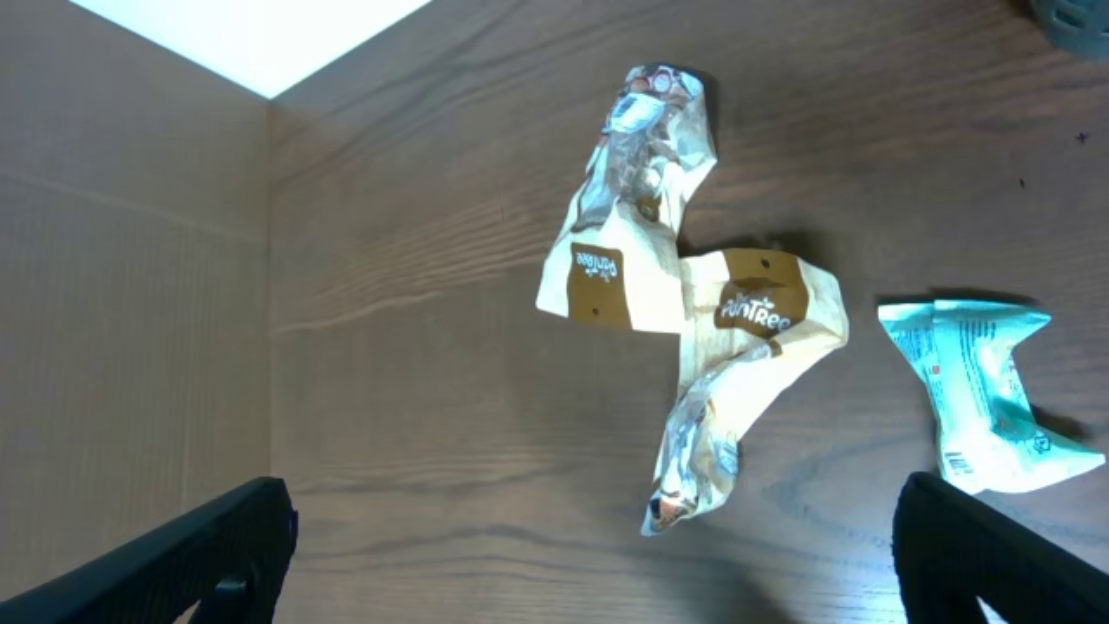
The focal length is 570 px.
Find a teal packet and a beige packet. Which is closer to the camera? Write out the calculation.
Teal packet: pixel (957, 337), depth ≈ 32.3 cm
Beige packet: pixel (610, 285), depth ≈ 44.0 cm
Depths: 32.3 < 44.0
Closer: teal packet
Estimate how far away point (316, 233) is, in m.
0.699
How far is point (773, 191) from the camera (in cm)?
42.7
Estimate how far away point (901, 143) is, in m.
0.387
